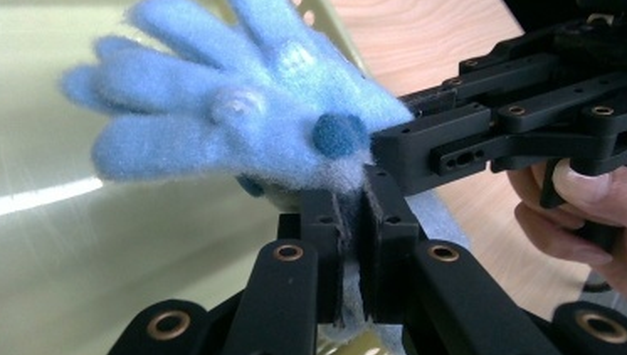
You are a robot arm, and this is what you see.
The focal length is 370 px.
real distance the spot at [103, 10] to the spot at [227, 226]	15cm
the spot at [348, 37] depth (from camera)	19cm
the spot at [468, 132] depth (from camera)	12cm
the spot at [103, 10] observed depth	22cm
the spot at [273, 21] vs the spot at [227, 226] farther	The spot at [227, 226]
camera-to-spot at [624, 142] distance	11cm
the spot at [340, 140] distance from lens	10cm
